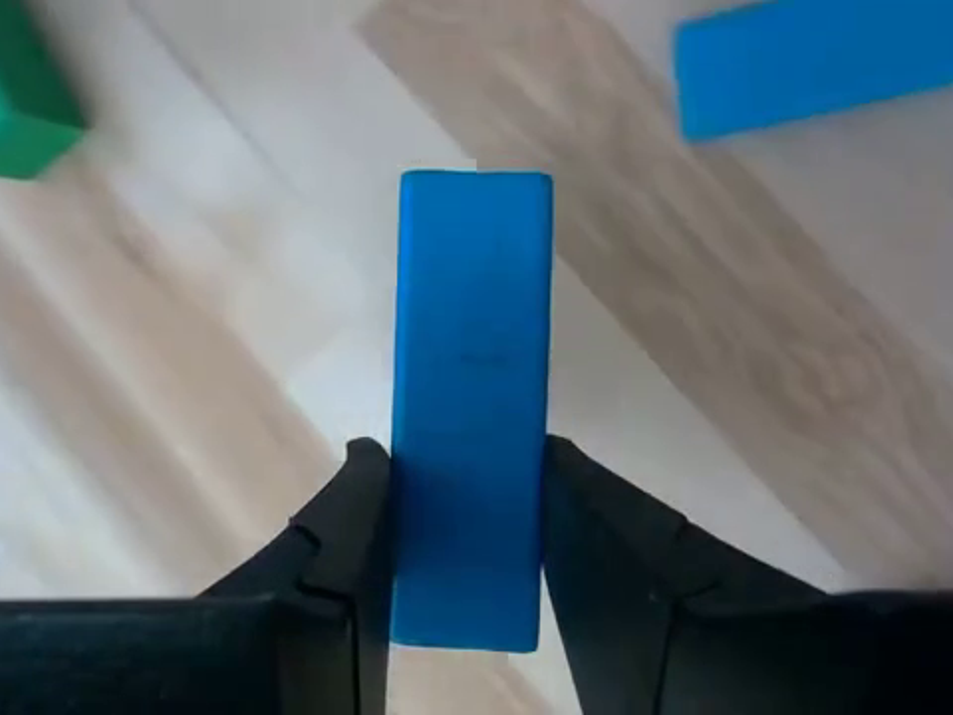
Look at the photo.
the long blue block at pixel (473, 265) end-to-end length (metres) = 0.073
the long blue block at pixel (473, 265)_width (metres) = 0.023
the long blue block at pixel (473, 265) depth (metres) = 0.099
